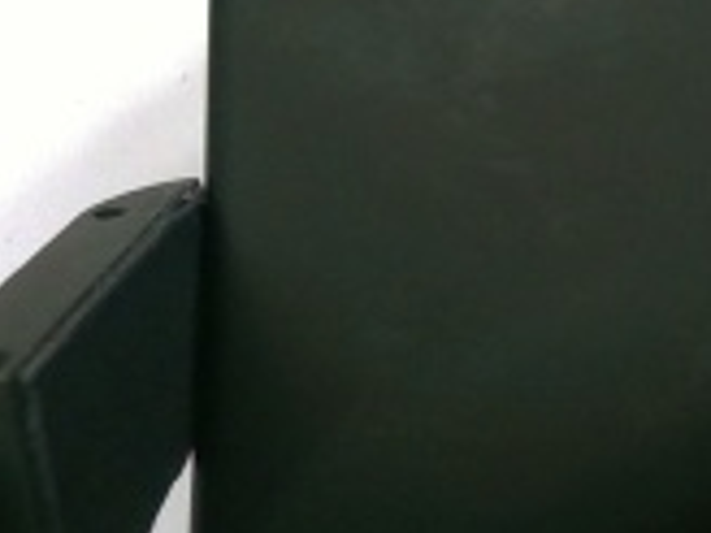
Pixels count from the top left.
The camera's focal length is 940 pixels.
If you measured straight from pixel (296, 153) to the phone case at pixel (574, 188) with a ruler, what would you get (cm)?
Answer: 2.8 cm
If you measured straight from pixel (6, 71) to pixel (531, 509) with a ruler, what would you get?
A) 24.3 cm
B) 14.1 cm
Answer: B
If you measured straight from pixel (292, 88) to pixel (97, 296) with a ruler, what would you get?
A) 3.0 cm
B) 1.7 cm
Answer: A
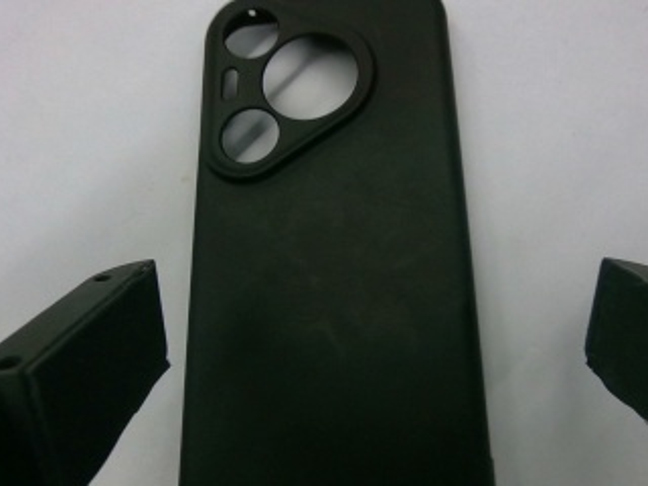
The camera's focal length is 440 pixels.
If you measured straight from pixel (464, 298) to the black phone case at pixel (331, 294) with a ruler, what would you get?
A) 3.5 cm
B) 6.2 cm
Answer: A
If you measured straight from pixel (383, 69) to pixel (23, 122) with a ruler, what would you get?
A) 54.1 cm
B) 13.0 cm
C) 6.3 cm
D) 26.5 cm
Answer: B
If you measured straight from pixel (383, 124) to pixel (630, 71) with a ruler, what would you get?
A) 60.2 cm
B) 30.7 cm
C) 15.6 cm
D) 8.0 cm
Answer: D
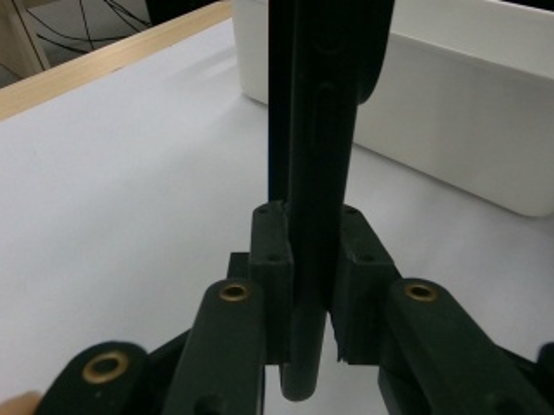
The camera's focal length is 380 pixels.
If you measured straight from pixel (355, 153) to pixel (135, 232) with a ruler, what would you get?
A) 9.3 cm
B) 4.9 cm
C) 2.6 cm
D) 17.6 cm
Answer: D
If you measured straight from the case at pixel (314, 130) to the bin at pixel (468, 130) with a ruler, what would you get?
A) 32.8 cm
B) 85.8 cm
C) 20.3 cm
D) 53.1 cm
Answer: C
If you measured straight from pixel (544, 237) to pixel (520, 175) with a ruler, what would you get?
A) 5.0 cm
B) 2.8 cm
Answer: A
